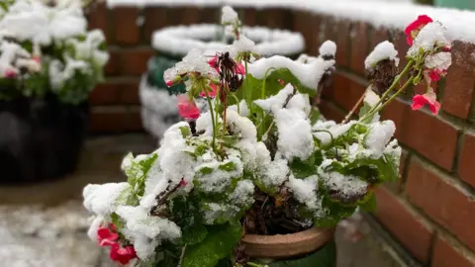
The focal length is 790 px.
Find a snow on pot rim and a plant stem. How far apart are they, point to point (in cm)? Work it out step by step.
Snow on pot rim: at (209, 32), depth ≈ 207.4 cm
Plant stem: at (212, 119), depth ≈ 117.4 cm
Offset in the image plane ≈ 24.8 cm
Depth offset = 207.4 − 117.4 = 90.0 cm
Total distance = √(offset in the image plane² + depth offset²) = √(24.8² + 90.0²) = 93.4 cm
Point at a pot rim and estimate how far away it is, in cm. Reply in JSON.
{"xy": [286, 243], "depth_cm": 123.9}
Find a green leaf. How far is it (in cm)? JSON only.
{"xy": [188, 220], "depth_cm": 119.5}
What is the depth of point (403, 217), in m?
1.574
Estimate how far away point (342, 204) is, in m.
1.244
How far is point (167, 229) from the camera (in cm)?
118.3
